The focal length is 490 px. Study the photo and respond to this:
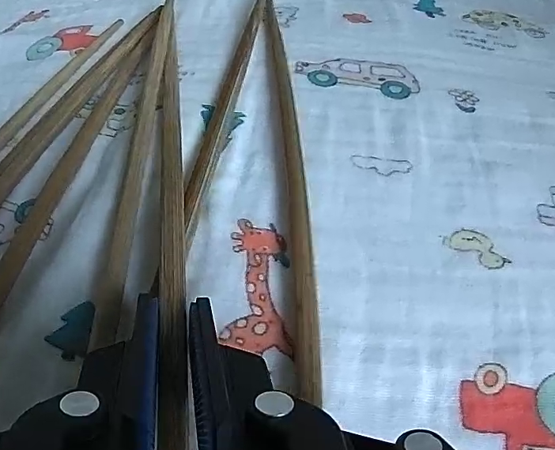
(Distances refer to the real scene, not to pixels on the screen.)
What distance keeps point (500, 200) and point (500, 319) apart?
0.048 meters

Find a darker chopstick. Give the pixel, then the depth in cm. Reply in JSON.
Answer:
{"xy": [171, 143], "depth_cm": 17.5}

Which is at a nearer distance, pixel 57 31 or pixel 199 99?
pixel 199 99

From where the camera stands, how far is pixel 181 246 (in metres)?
0.147

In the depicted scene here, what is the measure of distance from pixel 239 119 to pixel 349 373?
0.363 ft

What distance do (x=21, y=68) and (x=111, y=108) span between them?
8.2 cm

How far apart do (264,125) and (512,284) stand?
0.110 meters

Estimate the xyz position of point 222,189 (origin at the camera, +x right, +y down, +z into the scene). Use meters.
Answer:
(-0.019, -0.012, 0.168)

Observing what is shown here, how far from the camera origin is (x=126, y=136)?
0.606 feet

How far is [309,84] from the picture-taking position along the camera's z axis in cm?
20.7

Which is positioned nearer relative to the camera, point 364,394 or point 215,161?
point 364,394

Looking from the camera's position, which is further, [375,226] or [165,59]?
[165,59]

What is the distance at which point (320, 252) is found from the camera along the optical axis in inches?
5.94

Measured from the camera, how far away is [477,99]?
0.199 m

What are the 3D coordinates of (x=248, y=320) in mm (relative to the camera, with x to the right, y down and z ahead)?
(-8, 27, 136)

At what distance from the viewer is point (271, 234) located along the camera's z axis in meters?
0.156

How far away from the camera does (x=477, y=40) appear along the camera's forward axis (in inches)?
9.10

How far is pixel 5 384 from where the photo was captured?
118 mm
